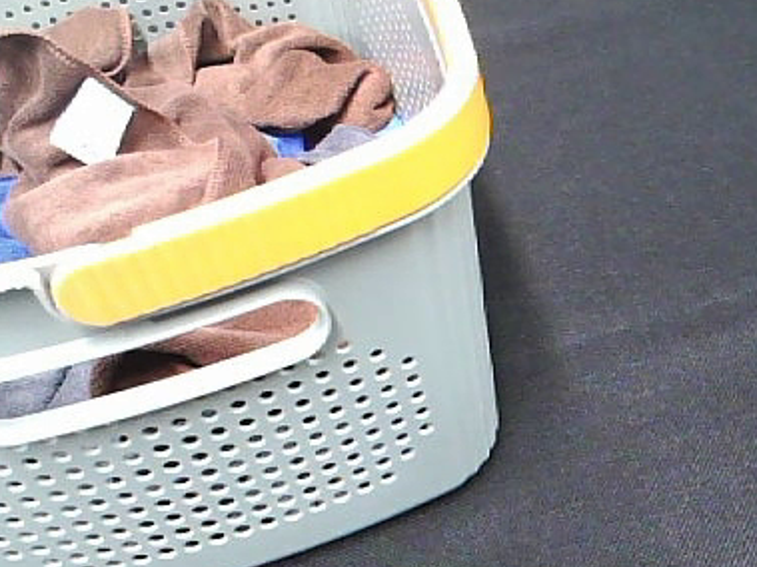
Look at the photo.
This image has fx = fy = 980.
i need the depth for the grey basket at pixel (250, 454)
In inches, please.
Around 14.2 inches.
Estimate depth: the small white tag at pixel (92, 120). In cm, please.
The camera is 44.1 centimeters from the small white tag at pixel (92, 120).
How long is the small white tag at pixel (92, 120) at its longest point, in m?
It's about 0.035 meters long.
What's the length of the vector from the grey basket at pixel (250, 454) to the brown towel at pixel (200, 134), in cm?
19.8 centimeters or so.
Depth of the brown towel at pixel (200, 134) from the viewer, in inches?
It's roughly 19.0 inches from the lens.
